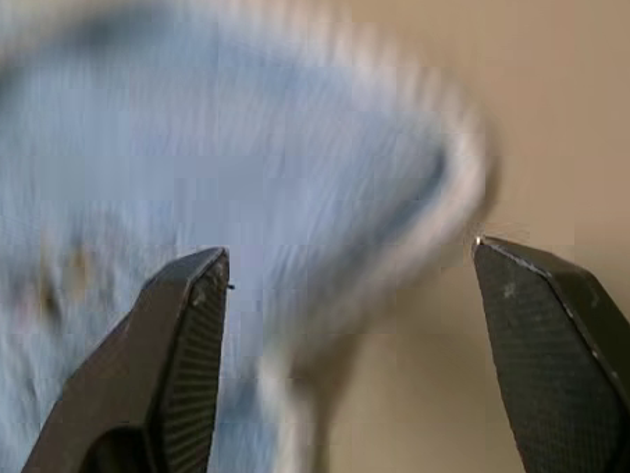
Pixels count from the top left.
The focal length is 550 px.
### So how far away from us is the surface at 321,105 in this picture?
approximately 5.3 in

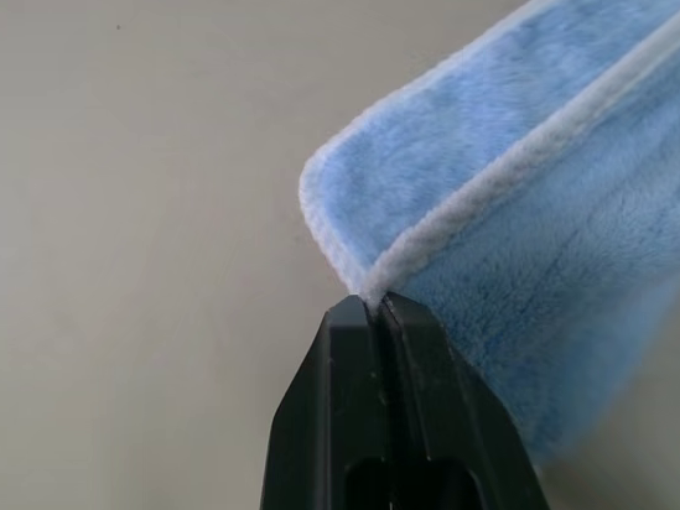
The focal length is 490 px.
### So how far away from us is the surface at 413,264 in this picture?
approximately 3.7 in

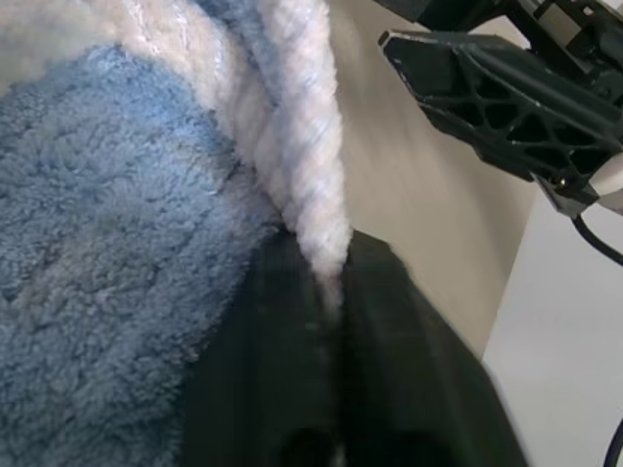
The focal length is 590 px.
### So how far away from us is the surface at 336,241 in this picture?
approximately 3.0 in

